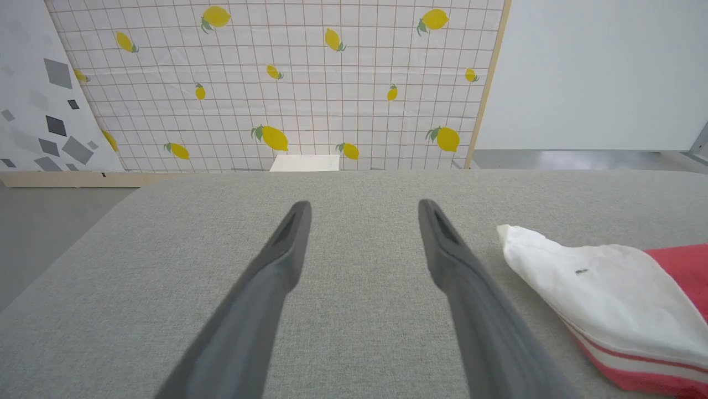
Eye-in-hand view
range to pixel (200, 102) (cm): 84
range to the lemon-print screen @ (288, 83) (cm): 82
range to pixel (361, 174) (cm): 43
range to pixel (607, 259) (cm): 22
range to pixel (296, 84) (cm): 82
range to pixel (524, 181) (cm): 41
